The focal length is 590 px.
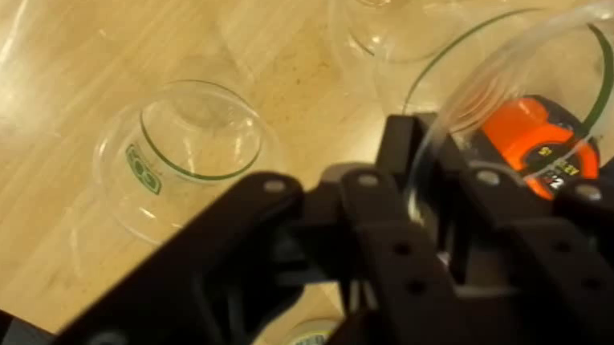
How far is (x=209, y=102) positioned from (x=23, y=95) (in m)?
0.119

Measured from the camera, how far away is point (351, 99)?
1.308 ft

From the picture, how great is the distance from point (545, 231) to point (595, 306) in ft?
0.069

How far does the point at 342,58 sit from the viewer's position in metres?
0.384

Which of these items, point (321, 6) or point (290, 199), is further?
point (321, 6)

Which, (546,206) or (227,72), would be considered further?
(227,72)

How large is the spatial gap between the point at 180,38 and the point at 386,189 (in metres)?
0.280

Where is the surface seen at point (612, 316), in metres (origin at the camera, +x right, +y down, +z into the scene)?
(0.041, 0.019, 0.080)

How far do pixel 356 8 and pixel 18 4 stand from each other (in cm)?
20.8

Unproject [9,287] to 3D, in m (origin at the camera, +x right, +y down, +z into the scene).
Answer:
(-0.224, 0.086, 0.457)

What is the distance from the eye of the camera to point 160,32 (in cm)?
36.8

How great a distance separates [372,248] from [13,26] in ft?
1.124

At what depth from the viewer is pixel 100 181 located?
418 mm

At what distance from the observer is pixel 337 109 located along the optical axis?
401 mm

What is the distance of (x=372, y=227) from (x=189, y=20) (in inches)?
11.61

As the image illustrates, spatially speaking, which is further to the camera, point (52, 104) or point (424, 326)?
point (52, 104)

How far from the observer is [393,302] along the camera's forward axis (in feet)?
0.276

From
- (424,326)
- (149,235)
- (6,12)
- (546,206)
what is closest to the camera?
(424,326)

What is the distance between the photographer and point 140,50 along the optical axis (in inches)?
14.70

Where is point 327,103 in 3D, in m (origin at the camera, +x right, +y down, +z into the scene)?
(0.014, -0.047, 0.399)

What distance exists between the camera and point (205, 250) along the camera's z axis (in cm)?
10.1

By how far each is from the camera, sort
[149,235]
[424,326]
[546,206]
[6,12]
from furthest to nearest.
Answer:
[149,235]
[6,12]
[546,206]
[424,326]

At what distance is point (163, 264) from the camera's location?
3.85 inches
